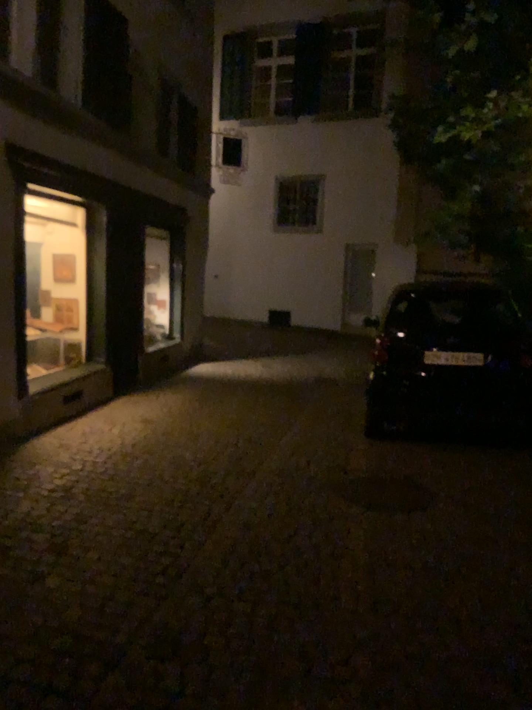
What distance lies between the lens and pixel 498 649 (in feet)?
8.20

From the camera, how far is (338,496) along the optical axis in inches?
169

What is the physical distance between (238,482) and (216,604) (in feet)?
5.55

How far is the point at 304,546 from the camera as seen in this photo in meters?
3.46

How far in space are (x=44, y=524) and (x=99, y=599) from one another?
2.98 ft

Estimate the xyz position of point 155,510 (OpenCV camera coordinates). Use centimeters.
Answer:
(-72, 106, 390)

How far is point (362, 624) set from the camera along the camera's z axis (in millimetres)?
2695

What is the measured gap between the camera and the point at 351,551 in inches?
134

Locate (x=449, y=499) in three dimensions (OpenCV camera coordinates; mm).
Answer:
(1300, 1073, 4219)

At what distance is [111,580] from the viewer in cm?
300

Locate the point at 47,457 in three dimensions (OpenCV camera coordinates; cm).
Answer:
(-172, 87, 473)

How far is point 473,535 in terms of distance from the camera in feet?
11.9

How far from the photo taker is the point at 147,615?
2725 millimetres

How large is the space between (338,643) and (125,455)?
282 centimetres

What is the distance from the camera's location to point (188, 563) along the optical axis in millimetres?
3234
